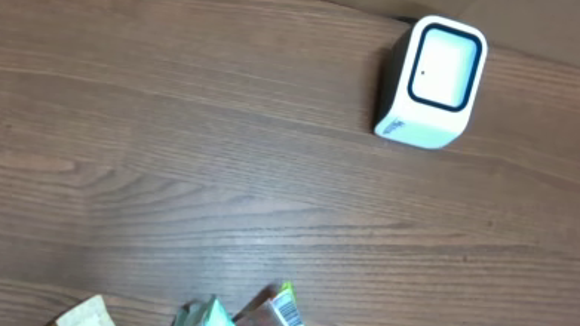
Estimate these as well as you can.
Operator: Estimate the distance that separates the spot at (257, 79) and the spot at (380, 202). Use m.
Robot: 0.199
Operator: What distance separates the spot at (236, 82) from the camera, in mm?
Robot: 545
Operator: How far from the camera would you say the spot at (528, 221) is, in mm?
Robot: 611
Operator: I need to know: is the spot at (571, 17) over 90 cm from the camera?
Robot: No.
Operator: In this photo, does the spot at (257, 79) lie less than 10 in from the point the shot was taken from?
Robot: No.
